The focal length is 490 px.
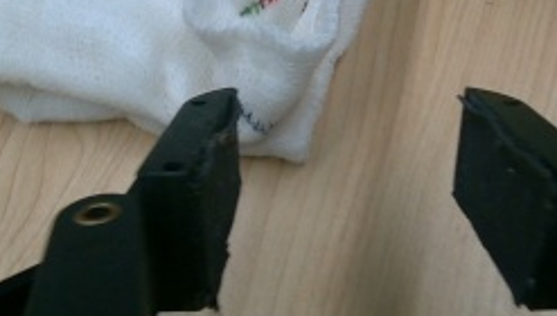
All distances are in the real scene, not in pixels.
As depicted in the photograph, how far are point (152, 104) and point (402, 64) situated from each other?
8.2 centimetres

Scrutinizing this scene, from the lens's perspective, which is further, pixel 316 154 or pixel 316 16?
pixel 316 154

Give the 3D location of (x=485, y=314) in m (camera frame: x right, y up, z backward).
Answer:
(0.056, -0.042, -0.129)

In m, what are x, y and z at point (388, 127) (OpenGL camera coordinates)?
(0.035, 0.010, -0.153)

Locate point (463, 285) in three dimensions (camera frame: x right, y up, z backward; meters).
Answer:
(0.051, -0.035, -0.132)

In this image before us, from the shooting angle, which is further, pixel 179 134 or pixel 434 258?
pixel 434 258

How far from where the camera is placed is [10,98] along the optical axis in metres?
0.165

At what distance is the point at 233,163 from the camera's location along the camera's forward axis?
0.099 metres

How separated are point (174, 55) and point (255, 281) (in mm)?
69

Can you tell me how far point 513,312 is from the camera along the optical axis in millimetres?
128

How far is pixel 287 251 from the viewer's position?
14.4cm

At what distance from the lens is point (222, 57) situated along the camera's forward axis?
5.36 inches

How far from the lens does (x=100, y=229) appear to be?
2.87 inches

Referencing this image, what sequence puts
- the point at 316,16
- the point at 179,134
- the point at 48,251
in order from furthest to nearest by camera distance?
1. the point at 316,16
2. the point at 179,134
3. the point at 48,251

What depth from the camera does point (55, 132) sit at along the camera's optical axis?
0.566 ft

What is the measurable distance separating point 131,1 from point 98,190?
6.0 centimetres

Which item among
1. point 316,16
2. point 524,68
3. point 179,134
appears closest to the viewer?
point 179,134

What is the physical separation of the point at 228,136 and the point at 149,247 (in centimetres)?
2.6

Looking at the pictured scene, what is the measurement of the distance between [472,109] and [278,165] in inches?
2.83

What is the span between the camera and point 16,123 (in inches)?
6.95

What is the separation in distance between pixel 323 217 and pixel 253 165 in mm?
28

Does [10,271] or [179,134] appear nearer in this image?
[179,134]

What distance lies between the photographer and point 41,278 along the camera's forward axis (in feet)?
0.211
